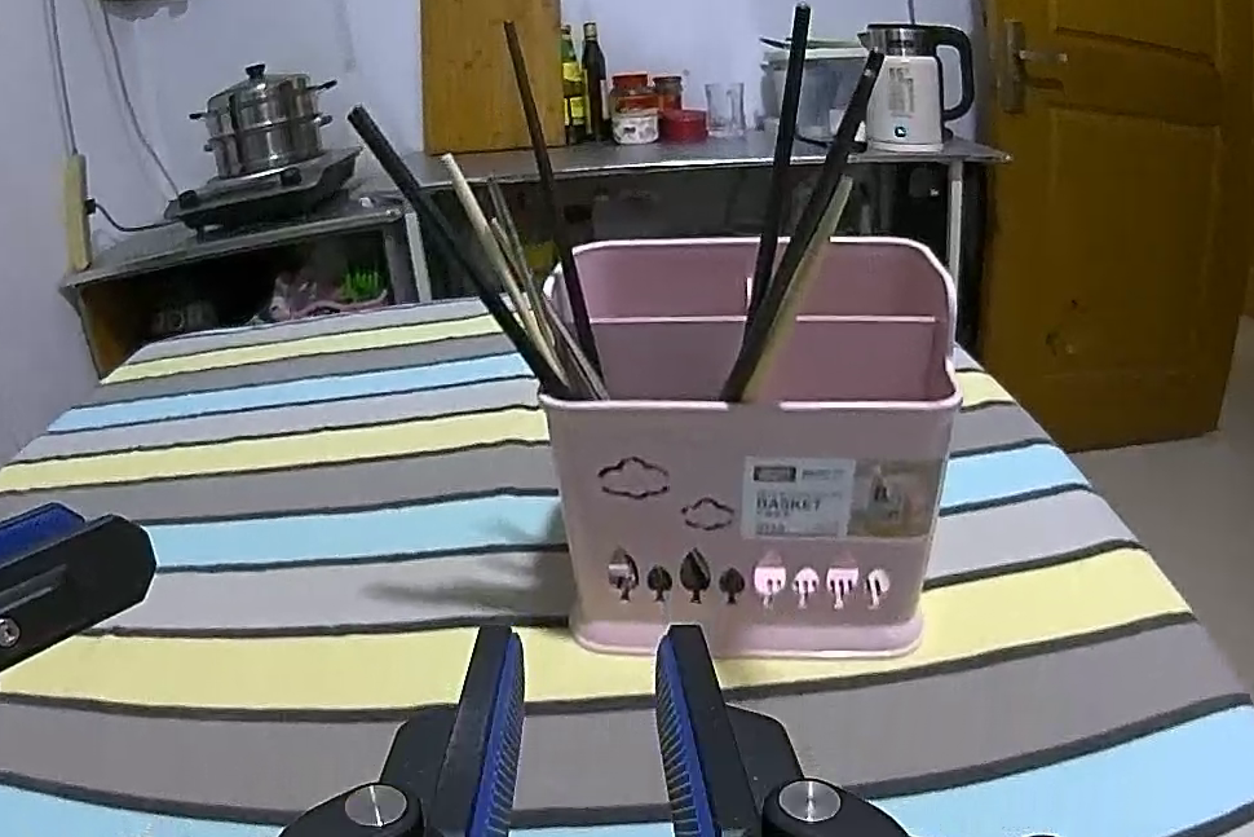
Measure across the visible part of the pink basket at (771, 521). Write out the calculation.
Real size ≈ 13.4 cm
Edge pixels: (552, 446), (948, 446)
Size in pixels = 948 - 552 = 396 px
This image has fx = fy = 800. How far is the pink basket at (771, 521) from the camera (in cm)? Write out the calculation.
Distance = focal length * real size / size in pixels = 800 * 13.4 / 396 = 27.1 cm
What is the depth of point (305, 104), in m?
1.38
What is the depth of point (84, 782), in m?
0.26
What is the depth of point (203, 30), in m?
1.52
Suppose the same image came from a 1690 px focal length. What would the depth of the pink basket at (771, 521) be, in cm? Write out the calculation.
Distance = focal length * real size / size in pixels = 1690 * 13.4 / 396 = 57.2 cm
